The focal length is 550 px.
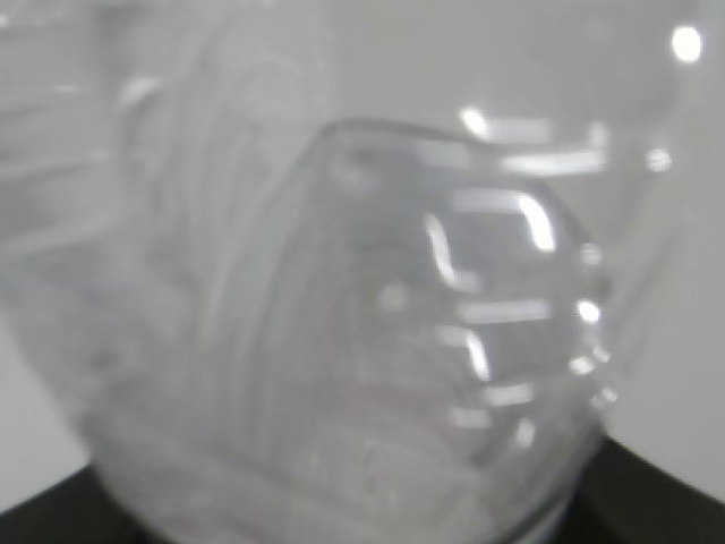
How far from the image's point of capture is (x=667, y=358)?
0.674 ft

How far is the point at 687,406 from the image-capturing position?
7.71 inches

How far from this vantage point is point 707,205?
233 millimetres

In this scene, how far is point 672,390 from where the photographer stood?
0.200m
